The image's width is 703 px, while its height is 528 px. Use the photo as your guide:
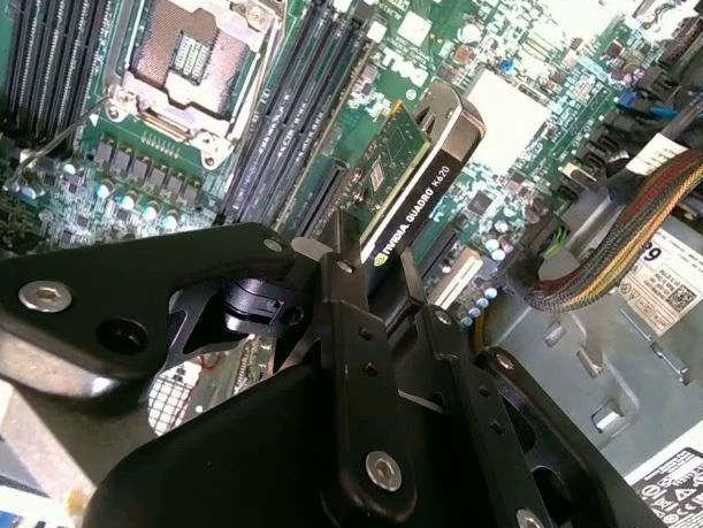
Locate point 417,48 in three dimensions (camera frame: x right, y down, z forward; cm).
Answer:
(3.4, -11.2, 23.7)

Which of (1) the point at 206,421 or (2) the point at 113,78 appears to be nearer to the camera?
(1) the point at 206,421

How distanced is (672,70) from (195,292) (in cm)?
27.3

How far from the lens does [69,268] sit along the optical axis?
0.232 feet

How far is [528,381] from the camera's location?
115mm

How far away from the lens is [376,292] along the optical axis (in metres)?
0.146

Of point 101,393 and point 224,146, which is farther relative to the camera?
point 224,146

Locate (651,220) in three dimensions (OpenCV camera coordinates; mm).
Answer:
(135, -20, 204)

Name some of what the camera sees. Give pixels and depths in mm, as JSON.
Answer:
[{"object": "motherboard", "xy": [522, 117], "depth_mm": 249}, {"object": "gpu", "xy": [425, 177], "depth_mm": 128}, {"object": "open processor socket", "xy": [193, 50], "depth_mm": 232}]

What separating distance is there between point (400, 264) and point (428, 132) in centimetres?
3.9

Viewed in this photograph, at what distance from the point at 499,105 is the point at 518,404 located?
0.188 m

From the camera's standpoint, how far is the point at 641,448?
0.186m

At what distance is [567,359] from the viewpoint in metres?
0.240

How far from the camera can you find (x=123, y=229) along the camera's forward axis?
283 mm

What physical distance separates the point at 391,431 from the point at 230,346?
5.2 cm

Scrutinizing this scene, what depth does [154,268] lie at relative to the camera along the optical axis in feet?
0.267

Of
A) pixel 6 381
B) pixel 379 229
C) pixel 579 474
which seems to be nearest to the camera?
pixel 6 381

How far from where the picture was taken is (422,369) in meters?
0.108
